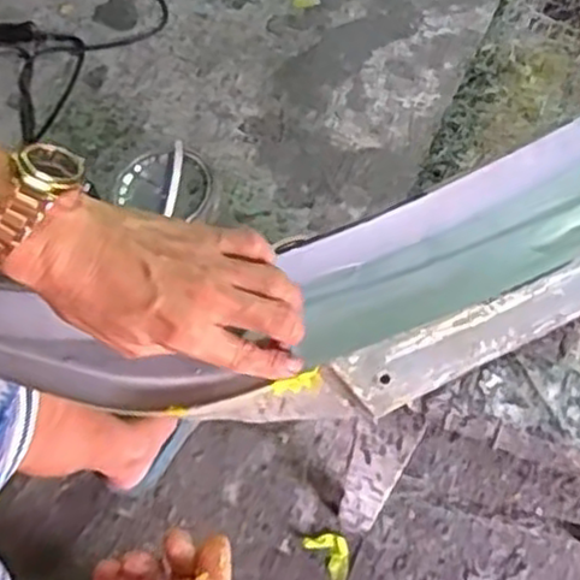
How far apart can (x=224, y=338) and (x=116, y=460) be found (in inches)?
31.70

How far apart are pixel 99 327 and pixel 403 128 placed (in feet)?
3.829

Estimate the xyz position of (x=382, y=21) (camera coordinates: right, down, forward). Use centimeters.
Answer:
(19.2, -57.6, 163.8)

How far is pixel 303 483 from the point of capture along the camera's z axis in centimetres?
130.4

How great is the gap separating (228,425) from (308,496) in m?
0.173

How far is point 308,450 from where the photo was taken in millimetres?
1317

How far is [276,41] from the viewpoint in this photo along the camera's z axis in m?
1.665

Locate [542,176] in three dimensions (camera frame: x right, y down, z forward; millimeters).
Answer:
(177, -78, 537)

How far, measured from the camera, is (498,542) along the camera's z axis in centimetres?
122.6

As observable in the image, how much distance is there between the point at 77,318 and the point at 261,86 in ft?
4.006

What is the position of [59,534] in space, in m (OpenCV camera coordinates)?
(-0.319, 0.340, 1.331)

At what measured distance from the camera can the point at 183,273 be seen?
0.451 meters

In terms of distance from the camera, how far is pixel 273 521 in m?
1.298

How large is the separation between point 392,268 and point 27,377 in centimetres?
23.5

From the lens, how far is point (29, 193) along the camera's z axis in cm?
42.8

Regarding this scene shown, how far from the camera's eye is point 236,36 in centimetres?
167.8

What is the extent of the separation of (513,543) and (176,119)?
3.164 ft

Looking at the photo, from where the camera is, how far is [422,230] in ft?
1.763
